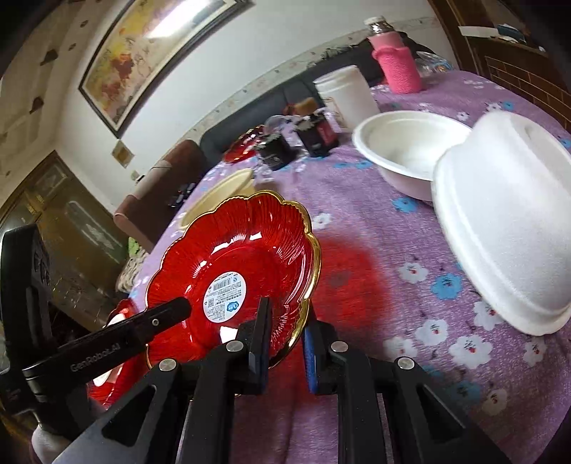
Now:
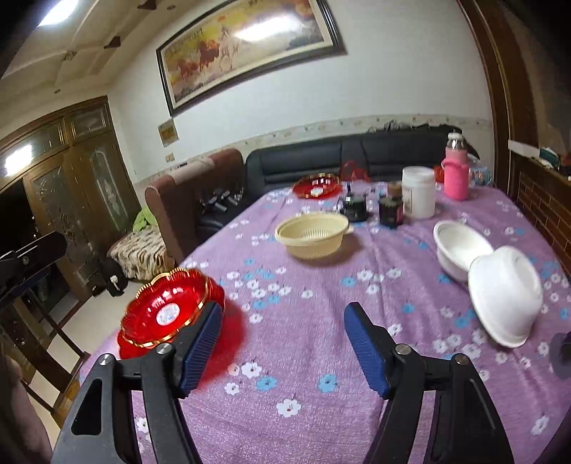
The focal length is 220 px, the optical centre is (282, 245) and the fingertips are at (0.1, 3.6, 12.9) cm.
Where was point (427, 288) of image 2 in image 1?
[372, 231]
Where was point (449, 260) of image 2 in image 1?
[392, 172]
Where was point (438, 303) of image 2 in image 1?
[394, 253]
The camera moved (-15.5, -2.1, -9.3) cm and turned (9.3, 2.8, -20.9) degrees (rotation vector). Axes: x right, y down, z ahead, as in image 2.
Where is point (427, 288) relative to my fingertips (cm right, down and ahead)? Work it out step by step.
In image 1: (372, 231)
Lens distortion: too large to triangulate
Depth by eye ≈ 27.4 cm
Right of the camera ≈ 21.9 cm
Down from the camera ≈ 6.4 cm
From the fingertips = (right, down, depth) - fingertips = (21.9, 6.4, 27.4) - (0.1, 3.6, 12.9) = (21.8, 2.8, 14.5) cm
If I closed now, would that point be between the fingertips? no
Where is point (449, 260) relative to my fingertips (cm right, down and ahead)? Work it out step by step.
In image 1: (392, 172)
Lens distortion: too large to triangulate
Depth by eye ≈ 24.8 cm
Right of the camera ≈ 24.1 cm
Down from the camera ≈ 2.1 cm
From the fingertips = (right, down, depth) - fingertips = (24.1, 2.1, 24.8) - (0.1, 3.6, 12.9) = (24.0, -1.5, 11.9) cm
If I closed now, would that point be between the fingertips? no
